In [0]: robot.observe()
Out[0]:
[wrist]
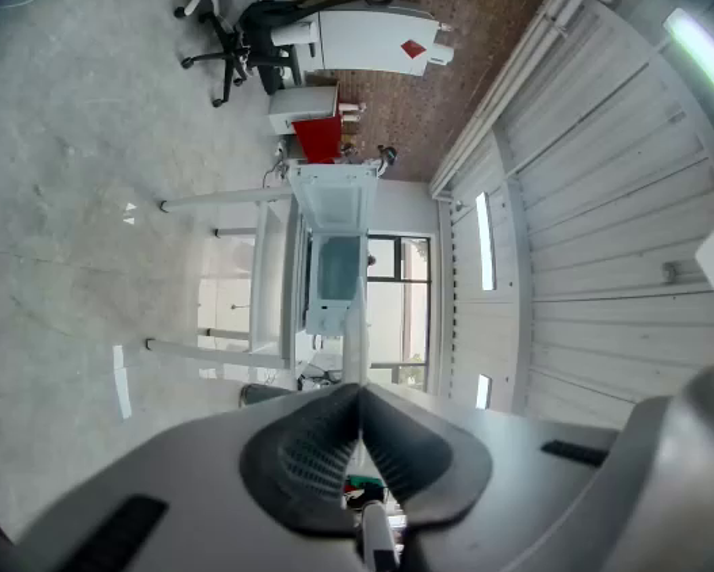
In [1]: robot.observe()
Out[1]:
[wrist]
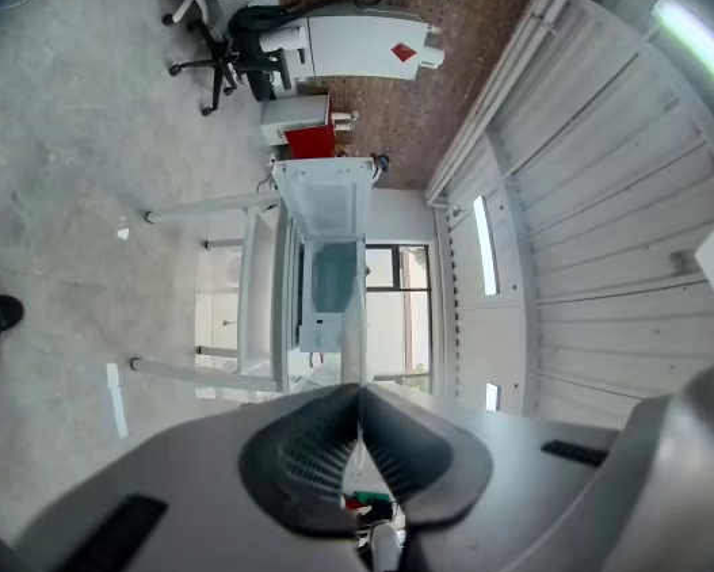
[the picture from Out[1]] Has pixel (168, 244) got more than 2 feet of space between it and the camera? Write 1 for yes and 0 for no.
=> 1
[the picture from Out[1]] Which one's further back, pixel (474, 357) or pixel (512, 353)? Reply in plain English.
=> Pixel (474, 357) is the farther one.
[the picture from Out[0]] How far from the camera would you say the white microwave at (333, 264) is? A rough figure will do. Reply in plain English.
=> Roughly 3 feet from the viewpoint.
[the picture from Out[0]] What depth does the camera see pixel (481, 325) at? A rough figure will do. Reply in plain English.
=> Close to 8 feet.
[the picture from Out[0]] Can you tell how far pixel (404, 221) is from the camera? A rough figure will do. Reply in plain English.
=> Roughly 12 feet.
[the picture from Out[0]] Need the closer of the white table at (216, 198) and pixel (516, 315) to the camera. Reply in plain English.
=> The white table at (216, 198) is in front.
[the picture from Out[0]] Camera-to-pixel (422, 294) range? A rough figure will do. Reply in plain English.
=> 12 feet from the camera.
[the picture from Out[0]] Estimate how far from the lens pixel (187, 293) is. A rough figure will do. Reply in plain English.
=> Roughly 3 feet from the viewpoint.
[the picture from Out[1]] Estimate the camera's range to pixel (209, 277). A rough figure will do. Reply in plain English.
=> I'd estimate 4 feet.
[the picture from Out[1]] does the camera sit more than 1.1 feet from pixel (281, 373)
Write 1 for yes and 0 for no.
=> 1
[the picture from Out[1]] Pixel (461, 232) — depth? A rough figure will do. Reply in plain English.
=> Its depth is about 10 feet.
